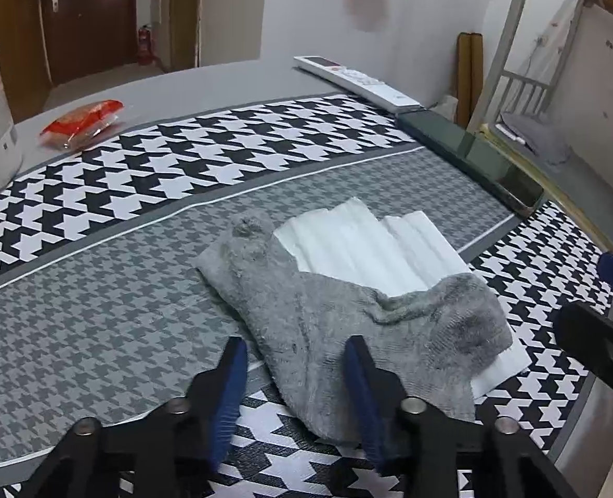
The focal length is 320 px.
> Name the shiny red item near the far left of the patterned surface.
a small plastic packet
> Who's farther from the camera here, the red packet at (84, 123) or the folded white cloth at (375, 248)?
The red packet
> What depth would a depth sensor at the camera report for the spot at pixel (420, 205)? Answer in centimetres.
Around 21.5 cm
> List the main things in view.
table, grey cloth, folded white sheet, red packet, long white object, dark flat object, gripper fingers
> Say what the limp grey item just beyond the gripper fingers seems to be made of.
It seems to be made of soft knitted fabric.
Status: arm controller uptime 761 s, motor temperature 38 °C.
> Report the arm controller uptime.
761 s
